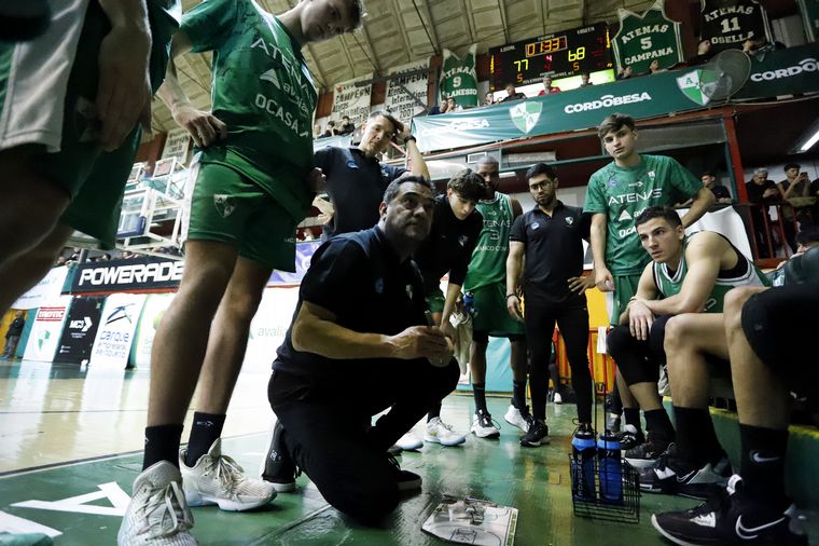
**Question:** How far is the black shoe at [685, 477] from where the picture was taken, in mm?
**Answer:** It's roughly 1686 mm from the lens.

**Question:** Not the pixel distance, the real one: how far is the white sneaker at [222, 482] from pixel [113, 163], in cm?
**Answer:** Estimated: 89.1 cm.

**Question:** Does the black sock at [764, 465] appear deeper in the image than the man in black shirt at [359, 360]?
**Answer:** nope

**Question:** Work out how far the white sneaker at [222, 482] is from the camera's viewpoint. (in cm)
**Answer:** 135.9 cm.

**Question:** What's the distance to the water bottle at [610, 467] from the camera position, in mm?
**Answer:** Its depth is about 1510 mm.

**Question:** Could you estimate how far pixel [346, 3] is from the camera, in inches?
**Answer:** 66.6 in, roughly.

